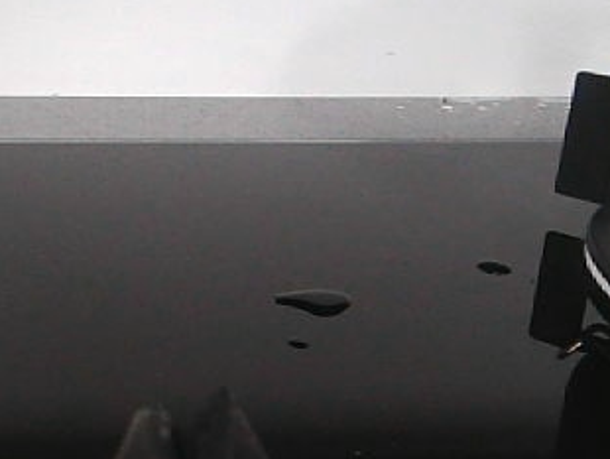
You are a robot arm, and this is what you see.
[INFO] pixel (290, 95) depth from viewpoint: 57 centimeters
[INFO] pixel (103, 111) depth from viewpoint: 53 centimeters
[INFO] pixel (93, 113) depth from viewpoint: 52 centimeters
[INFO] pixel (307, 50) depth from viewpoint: 56 centimeters
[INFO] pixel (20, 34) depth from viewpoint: 53 centimeters
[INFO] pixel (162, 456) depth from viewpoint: 10 centimeters
